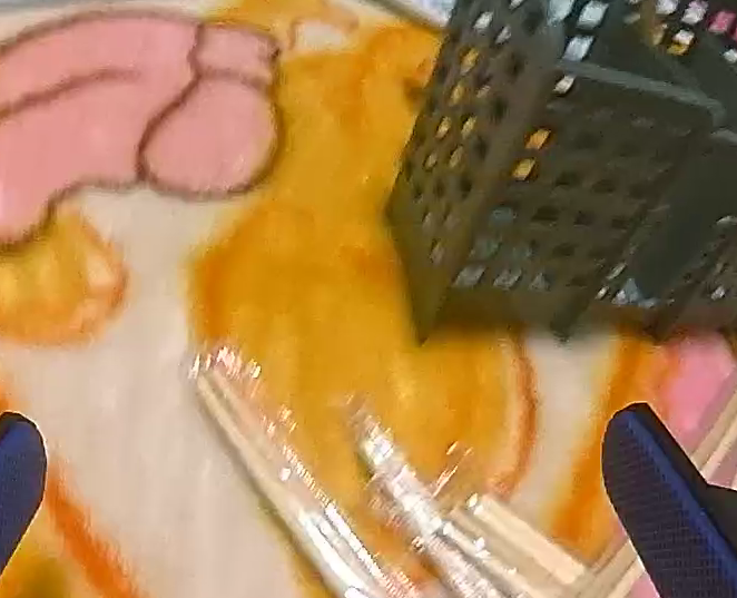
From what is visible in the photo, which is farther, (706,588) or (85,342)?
(85,342)

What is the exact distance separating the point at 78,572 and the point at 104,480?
0.03 metres

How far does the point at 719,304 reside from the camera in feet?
0.87

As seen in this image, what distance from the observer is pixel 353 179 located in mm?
275

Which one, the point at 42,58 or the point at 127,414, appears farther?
the point at 42,58

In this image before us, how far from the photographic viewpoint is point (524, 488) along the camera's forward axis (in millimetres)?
206

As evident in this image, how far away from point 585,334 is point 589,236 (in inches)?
2.19

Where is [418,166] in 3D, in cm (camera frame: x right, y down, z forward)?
(1.8, -4.8, 24.5)

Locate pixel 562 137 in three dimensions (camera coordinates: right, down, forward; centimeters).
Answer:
(5.3, -4.3, 17.8)

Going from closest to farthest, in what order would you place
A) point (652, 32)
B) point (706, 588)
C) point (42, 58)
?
point (706, 588) < point (652, 32) < point (42, 58)

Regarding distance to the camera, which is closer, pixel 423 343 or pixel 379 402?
pixel 379 402

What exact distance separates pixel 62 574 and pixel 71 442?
0.04m

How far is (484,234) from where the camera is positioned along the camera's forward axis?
20.7 cm

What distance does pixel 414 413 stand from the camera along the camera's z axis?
0.21m

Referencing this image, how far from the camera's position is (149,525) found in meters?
0.17

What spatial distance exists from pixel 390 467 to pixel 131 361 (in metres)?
0.08

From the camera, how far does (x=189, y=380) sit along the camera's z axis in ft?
0.65

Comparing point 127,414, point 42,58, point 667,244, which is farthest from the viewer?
point 42,58

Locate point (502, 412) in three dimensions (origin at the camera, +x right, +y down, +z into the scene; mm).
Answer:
(44, 38, 222)

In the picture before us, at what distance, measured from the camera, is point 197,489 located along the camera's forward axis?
0.18 m

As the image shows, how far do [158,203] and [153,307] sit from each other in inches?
1.85

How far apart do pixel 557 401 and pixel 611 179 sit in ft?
0.26

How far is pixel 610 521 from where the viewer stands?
206 millimetres
